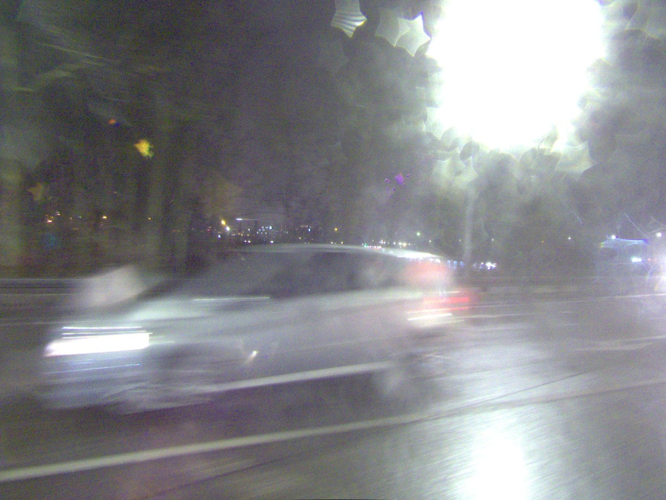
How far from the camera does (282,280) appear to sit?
14.1 feet

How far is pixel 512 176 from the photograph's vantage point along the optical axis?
23.1 m

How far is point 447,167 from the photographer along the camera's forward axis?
72.0 ft

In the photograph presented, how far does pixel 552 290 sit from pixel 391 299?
1320 cm

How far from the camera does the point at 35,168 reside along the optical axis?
53.7 ft

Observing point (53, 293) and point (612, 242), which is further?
point (612, 242)

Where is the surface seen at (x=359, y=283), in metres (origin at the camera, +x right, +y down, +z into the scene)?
(0.29, 0.36, 4.58)

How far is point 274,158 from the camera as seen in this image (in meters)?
14.4

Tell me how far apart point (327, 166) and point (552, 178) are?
10.9m

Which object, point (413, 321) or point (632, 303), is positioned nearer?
point (413, 321)

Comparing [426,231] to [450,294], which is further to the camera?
[426,231]

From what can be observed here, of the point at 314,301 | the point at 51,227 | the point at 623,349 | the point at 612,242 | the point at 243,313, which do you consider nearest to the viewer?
the point at 243,313

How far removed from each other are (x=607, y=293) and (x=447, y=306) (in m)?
14.9

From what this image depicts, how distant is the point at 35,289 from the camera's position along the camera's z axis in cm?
894

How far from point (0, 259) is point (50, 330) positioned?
21.8 feet

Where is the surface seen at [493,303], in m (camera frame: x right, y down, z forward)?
(5.31, 1.72, 13.41)

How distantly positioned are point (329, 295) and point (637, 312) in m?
11.0

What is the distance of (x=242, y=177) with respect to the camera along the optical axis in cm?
2863

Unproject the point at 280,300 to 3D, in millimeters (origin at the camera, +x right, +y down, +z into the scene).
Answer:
(-525, 485, 4128)

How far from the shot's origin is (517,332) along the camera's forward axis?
808cm

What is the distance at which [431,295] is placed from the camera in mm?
4883

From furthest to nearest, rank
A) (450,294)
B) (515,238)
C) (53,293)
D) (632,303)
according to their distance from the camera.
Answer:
(515,238) → (632,303) → (53,293) → (450,294)

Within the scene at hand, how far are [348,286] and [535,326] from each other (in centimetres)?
599
